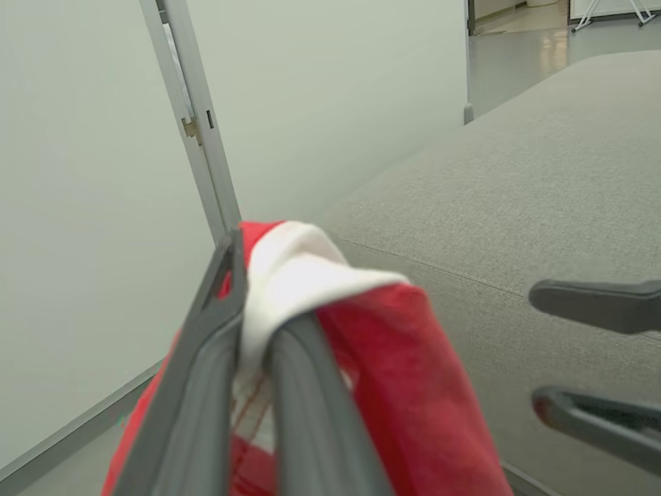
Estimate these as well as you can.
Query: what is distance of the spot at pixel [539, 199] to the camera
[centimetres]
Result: 57 centimetres
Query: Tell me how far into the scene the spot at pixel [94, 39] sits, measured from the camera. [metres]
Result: 0.59 metres
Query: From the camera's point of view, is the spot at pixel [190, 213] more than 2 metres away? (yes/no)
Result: no
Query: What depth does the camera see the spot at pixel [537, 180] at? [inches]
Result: 24 inches
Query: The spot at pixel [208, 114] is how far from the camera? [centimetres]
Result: 77 centimetres
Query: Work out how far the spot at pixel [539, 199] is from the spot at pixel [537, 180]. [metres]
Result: 0.05 metres
